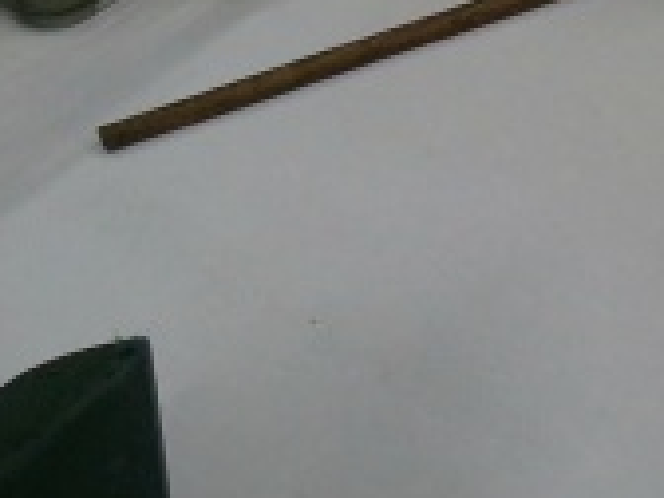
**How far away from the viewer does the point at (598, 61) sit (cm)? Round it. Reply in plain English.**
21 cm, roughly.

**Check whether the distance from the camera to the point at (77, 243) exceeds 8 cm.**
yes

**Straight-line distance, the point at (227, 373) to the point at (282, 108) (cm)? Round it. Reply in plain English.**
The distance is about 7 cm.

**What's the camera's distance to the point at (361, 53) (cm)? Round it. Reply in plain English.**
Depth: 21 cm.

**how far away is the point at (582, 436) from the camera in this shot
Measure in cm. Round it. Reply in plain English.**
Maybe 14 cm.

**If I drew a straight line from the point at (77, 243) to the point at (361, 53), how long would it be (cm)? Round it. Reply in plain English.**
My estimate is 8 cm.

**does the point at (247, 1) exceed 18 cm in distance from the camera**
yes

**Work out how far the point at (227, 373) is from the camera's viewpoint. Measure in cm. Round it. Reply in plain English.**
It's 16 cm away.

